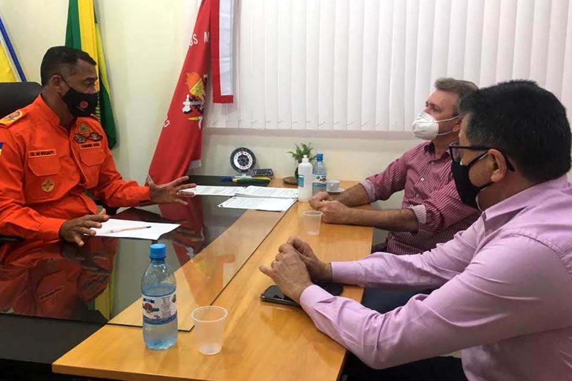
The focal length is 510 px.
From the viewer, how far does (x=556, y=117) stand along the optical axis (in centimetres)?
105

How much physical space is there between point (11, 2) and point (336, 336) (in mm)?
3079

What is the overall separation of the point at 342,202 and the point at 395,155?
64cm

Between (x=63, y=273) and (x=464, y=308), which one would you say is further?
(x=63, y=273)

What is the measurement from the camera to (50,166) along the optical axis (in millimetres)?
2014

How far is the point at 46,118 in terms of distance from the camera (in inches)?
80.5

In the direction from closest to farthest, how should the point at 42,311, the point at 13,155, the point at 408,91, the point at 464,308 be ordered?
the point at 464,308, the point at 42,311, the point at 13,155, the point at 408,91

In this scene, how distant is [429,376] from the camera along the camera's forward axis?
142cm

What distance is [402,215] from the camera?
6.53 feet

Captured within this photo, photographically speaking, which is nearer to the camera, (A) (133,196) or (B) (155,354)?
(B) (155,354)

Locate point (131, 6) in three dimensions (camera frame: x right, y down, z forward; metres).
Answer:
(-0.90, -1.07, 2.95)

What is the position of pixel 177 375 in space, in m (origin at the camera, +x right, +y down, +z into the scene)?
(-0.20, 0.34, 0.93)

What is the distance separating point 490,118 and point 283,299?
637 mm

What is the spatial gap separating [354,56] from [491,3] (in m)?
0.73

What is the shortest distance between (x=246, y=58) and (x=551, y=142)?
2.09 meters

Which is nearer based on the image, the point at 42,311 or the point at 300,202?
the point at 42,311

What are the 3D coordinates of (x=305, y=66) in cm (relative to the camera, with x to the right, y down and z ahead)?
(11, -68, 280)

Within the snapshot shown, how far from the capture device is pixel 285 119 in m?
2.89

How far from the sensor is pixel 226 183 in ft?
9.12

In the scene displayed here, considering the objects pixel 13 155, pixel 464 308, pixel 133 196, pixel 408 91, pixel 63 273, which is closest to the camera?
pixel 464 308

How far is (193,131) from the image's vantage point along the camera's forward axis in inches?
112

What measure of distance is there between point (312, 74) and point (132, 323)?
1.98 metres

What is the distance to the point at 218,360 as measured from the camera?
98 centimetres
